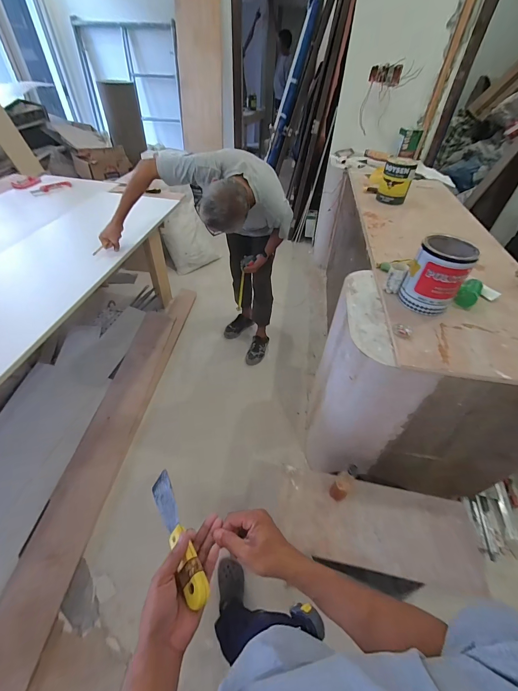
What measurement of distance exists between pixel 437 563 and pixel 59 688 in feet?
4.08

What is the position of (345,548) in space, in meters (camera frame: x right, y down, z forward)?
(0.274, 0.641, 0.901)

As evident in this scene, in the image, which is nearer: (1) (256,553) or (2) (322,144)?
(1) (256,553)

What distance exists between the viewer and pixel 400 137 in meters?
2.05

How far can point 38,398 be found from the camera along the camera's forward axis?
5.122ft

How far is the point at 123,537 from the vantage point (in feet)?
3.96

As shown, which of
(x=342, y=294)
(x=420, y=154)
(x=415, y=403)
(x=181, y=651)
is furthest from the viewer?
(x=420, y=154)

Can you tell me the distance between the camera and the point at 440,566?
86.8cm

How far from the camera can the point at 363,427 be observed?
1.09 m

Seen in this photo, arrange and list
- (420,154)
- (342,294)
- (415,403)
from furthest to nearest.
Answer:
(420,154), (342,294), (415,403)

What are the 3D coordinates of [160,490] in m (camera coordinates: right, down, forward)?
(-0.169, 0.249, 0.488)

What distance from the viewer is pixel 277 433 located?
5.124 feet

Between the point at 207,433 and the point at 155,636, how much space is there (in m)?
1.25

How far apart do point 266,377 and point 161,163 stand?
49.65 inches

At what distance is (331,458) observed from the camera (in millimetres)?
1275

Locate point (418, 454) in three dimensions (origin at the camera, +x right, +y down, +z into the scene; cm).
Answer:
(62.0, 42.3, 111.1)

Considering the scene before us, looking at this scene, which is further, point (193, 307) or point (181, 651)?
point (193, 307)

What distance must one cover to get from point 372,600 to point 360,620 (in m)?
0.03

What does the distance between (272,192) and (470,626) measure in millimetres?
1299

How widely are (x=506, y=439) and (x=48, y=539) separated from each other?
1.76 meters

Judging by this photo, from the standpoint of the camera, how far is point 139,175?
1132 millimetres

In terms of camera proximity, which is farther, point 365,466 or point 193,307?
point 193,307

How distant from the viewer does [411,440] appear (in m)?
1.06
